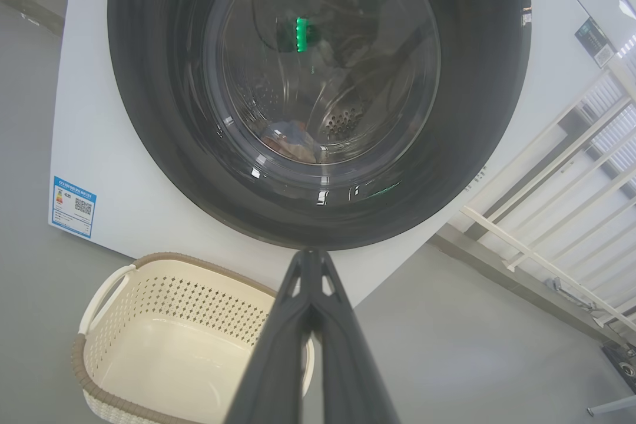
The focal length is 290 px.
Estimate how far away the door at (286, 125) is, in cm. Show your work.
True size ≈ 47.6 cm
Endpoints: (133, 125), (507, 125)
Apparent size = 507 − 133 = 374 px
Distance from the camera = focal length × true size ÷ apparent size = 290 × 47.6 ÷ 374 = 36.9 cm
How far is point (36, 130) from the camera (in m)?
0.65
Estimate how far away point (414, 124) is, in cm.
38.9
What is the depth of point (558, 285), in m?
1.96
